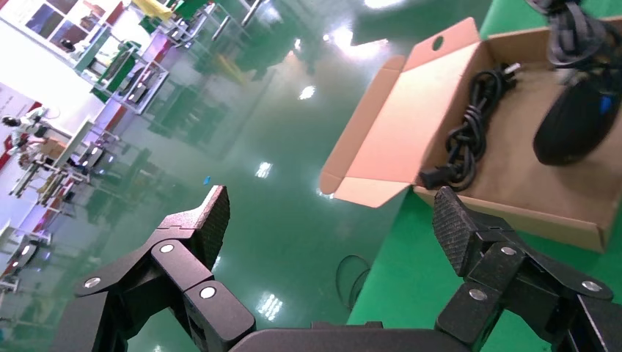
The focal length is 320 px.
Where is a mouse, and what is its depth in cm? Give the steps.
Position in the image: (577, 122)
Endpoints: (550, 165), (599, 90)
Size in pixels = √((599 - 550)² + (165 - 90)²) = 90 px
Physical size ≈ 8.1 cm
Distance = focal length · physical size / size in pixels = 320 · 8.1 / 90 = 28.8 cm
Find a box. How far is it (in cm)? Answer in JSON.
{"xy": [556, 202], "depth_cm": 32.5}
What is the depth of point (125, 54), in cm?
530.1
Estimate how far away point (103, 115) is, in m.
5.573
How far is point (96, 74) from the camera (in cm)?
527.3
